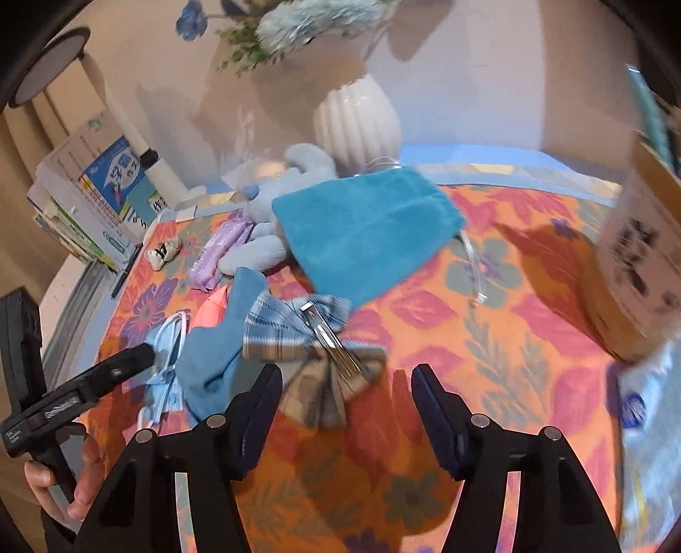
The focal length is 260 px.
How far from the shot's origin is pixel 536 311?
0.459 feet

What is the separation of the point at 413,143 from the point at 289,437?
1.194ft

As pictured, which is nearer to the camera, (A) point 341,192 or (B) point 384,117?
(A) point 341,192

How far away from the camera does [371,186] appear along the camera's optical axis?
0.191 metres

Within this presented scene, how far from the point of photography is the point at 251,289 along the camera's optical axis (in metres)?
0.177

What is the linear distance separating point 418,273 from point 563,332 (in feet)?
0.370

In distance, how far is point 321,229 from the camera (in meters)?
0.171

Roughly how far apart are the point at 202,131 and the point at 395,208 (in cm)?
38.7

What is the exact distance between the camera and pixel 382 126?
0.208 metres

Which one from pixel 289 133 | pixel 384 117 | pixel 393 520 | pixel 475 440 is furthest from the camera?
pixel 289 133

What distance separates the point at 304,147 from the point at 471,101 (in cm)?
22.1

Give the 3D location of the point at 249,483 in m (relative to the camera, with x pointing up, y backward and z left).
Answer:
(-0.115, -0.130, 0.060)

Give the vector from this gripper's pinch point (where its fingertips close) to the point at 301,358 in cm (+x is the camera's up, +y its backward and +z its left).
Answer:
(0.4, -1.6, 2.5)

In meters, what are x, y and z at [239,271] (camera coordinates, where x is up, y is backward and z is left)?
(0.022, -0.182, 0.076)

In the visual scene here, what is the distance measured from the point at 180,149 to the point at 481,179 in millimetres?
498

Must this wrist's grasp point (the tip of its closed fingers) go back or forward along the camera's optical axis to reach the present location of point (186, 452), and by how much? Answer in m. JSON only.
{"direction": "back", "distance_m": 0.072}

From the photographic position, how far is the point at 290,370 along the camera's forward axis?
0.144 meters

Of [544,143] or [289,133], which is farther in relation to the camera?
[289,133]

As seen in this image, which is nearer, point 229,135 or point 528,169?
point 528,169

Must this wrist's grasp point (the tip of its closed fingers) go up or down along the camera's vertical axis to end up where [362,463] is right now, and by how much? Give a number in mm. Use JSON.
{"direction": "down", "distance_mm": 52}

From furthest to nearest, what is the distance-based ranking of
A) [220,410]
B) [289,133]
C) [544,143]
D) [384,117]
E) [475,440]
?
[289,133], [544,143], [384,117], [220,410], [475,440]

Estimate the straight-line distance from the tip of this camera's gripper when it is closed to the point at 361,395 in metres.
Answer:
0.027

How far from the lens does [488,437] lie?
0.061m

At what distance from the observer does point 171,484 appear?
0.052 meters

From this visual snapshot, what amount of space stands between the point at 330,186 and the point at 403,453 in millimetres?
180

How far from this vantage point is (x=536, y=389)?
11.6cm

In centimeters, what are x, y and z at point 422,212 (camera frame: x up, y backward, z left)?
(6.4, -17.6, -5.7)
